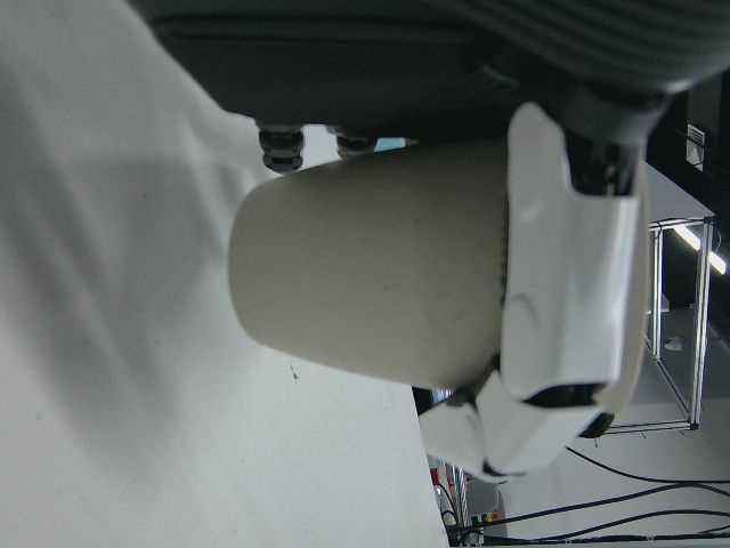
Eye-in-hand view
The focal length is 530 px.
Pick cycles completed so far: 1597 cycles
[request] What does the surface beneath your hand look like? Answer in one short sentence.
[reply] It is a smooth, white surface with some shadows on it.
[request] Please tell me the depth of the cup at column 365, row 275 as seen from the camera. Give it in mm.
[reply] 116 mm.
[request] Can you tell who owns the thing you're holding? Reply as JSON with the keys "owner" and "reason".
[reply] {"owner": null, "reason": "I can't tell who owns it from a photo."}
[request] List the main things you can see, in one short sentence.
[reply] I can see a cream-coloured cup, white and dark grey gripper parts, a metal frame, black cables and a bright light.
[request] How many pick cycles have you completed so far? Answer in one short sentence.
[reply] I have completed 1597 pick cycles so far.
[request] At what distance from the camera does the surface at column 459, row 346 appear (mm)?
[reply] 107 mm.
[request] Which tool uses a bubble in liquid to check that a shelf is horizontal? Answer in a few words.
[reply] A spirit level.
